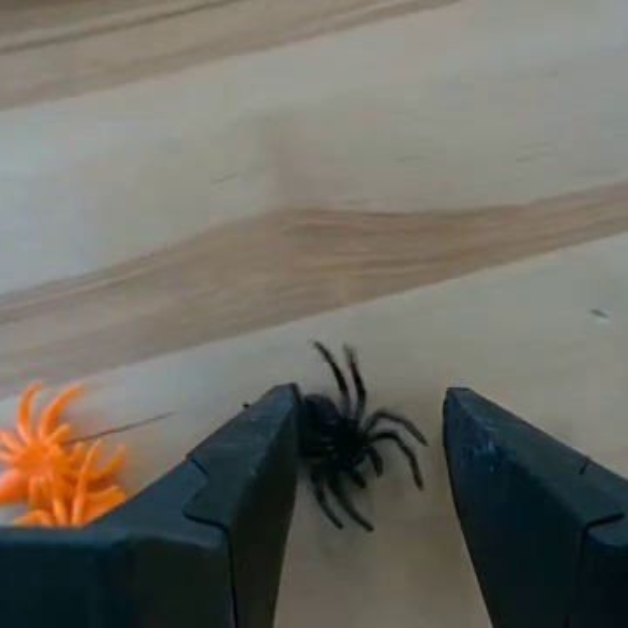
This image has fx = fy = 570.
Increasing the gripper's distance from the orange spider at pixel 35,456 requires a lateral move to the right.
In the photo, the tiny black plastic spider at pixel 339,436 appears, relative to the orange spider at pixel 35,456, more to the right.
